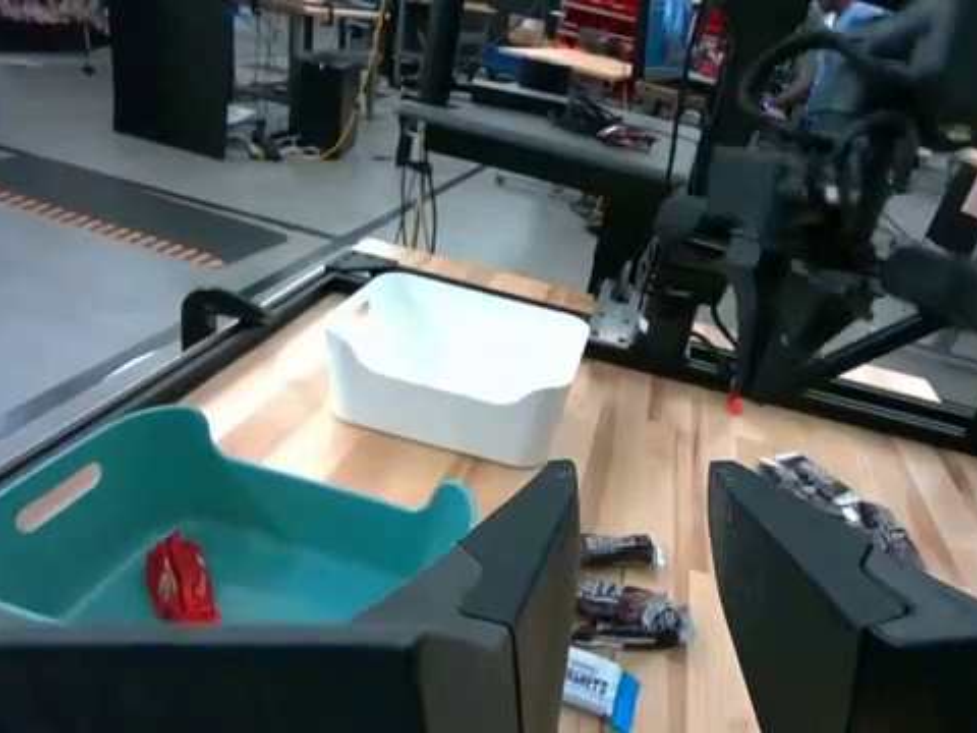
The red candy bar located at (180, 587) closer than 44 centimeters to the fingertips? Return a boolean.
true
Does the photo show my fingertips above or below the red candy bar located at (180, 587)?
In the photo, the fingertips are above the red candy bar located at (180, 587).
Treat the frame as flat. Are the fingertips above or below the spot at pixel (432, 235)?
The fingertips appear below the spot at pixel (432, 235) in the frame.
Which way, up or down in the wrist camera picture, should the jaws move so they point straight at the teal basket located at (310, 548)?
Down from the camera's view.
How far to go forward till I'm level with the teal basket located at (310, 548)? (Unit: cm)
23.6 centimeters along the approach axis.
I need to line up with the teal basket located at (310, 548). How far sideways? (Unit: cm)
About 17.6 centimeters to the left, I think.
